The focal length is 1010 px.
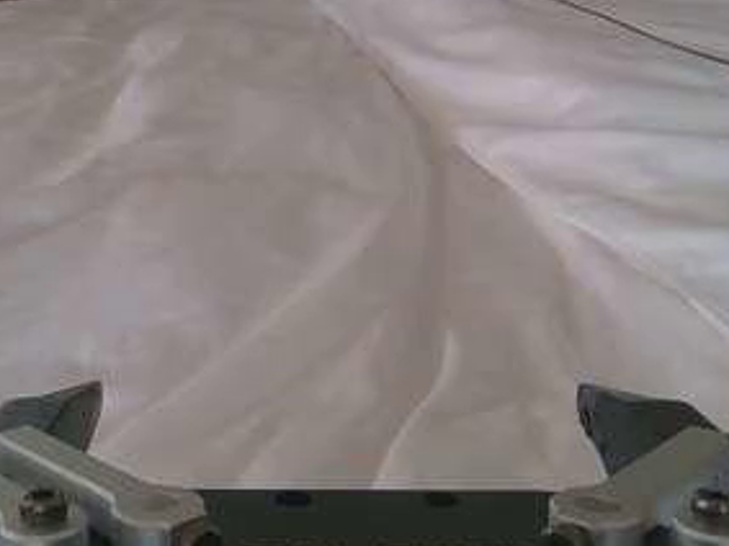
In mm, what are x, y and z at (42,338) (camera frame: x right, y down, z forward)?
(-164, 33, 511)

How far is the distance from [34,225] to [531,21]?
0.472 meters

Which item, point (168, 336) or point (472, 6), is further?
point (472, 6)

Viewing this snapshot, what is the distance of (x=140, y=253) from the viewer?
58.9 centimetres

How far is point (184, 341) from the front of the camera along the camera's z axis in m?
0.508

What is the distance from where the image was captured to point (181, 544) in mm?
133

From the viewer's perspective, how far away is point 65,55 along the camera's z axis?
105.4 centimetres

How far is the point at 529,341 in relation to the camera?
50.2cm

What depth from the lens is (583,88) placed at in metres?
0.717

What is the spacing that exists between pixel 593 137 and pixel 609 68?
0.337ft

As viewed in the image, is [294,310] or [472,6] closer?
[294,310]

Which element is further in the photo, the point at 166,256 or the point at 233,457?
the point at 166,256

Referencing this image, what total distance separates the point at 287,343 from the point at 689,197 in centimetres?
23.7

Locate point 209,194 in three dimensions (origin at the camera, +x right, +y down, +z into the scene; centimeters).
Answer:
(-10.2, -5.3, 66.2)

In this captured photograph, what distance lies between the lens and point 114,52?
1.060 metres

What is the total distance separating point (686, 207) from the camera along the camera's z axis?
0.553m

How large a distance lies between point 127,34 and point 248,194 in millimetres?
577

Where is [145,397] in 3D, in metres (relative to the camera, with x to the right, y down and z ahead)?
(-0.101, 0.057, 0.467)

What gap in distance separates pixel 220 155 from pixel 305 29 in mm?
467

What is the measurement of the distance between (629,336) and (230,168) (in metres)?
0.311

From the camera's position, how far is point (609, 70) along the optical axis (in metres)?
0.728

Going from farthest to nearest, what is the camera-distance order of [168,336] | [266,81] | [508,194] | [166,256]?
1. [266,81]
2. [508,194]
3. [166,256]
4. [168,336]

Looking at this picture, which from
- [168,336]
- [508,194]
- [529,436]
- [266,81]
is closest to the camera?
[529,436]
